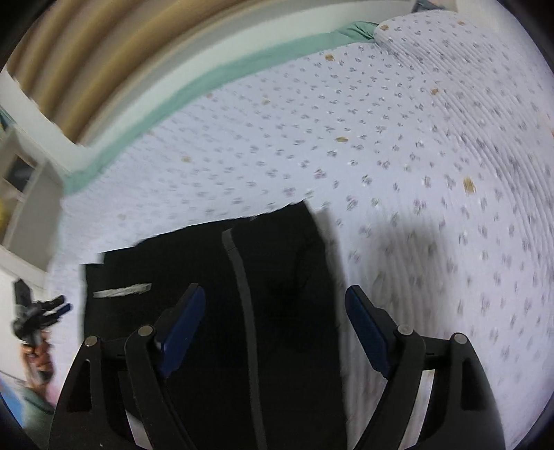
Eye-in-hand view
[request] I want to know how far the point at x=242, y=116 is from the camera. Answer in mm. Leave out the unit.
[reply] 371
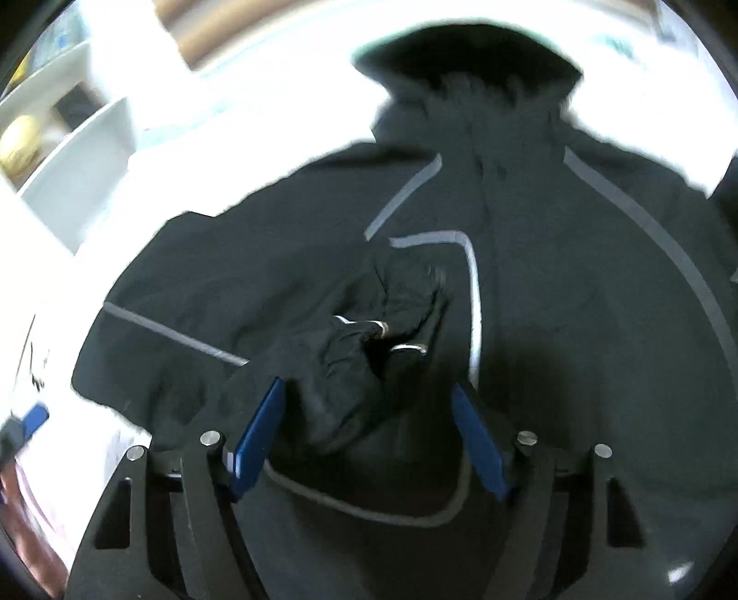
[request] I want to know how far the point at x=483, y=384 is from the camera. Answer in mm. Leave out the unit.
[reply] 122
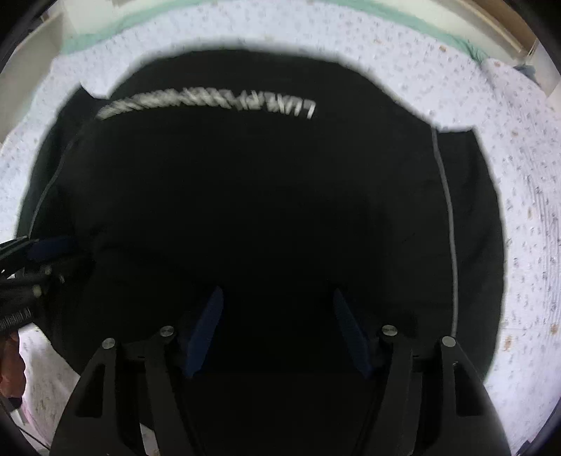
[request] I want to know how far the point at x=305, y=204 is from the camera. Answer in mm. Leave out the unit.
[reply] 136
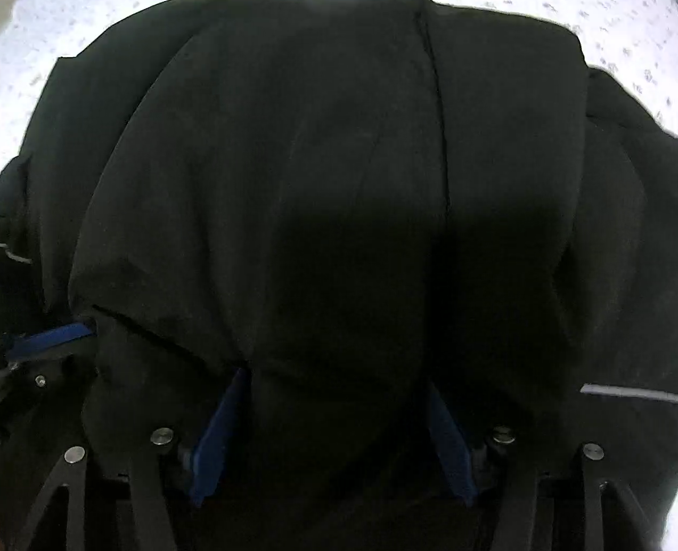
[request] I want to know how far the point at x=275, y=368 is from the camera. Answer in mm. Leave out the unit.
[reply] 111
